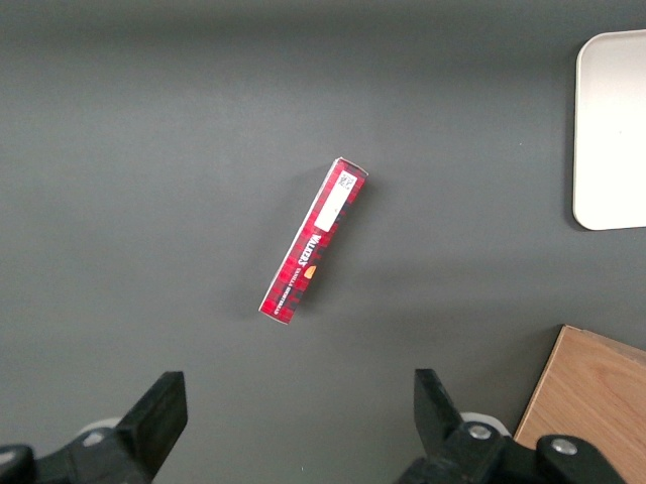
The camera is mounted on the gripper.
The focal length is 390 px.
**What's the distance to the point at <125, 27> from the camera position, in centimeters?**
50.6

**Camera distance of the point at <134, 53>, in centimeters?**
51.2

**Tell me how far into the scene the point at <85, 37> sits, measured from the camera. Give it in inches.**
20.0

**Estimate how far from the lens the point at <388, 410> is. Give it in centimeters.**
60.0

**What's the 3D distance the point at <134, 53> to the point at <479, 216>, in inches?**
20.3

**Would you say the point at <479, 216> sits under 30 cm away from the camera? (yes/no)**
No

